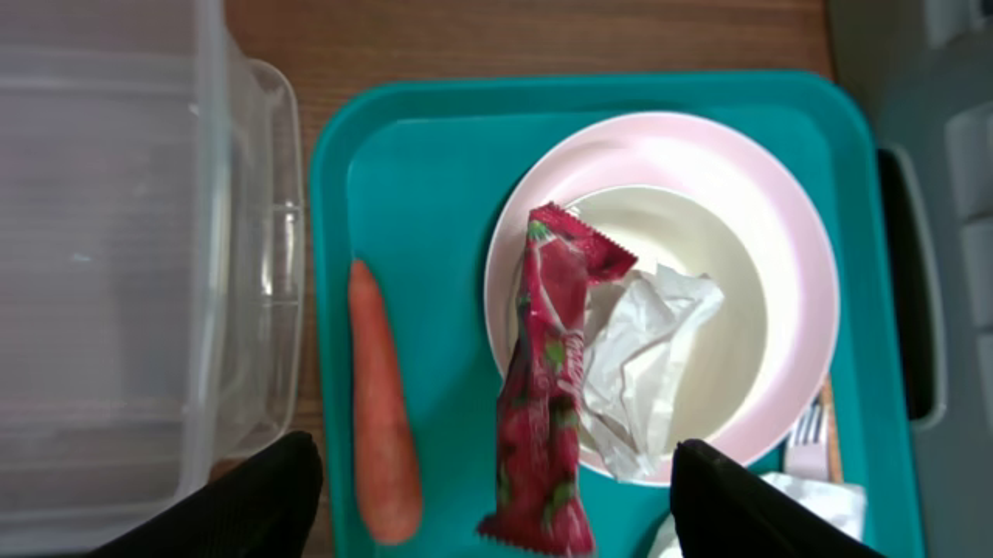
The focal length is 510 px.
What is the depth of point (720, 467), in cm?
8.0
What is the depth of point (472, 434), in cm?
25.4
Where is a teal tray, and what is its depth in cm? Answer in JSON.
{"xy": [429, 148], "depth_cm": 26.0}
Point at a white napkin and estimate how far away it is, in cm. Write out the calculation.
Location: (646, 310)
Edge pixels: (598, 451), (667, 268)
Size in the image = sqrt((667 - 598)^2 + (451 - 268)^2) = 196 px
True size: about 7.7 cm
Depth = focal length * true size / size in the image = 510 * 7.7 / 196 = 20.0 cm
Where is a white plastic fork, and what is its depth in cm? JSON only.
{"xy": [804, 464], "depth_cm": 27.0}
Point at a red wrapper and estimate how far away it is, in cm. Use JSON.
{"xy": [574, 261], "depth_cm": 19.5}
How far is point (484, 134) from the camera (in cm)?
26.4
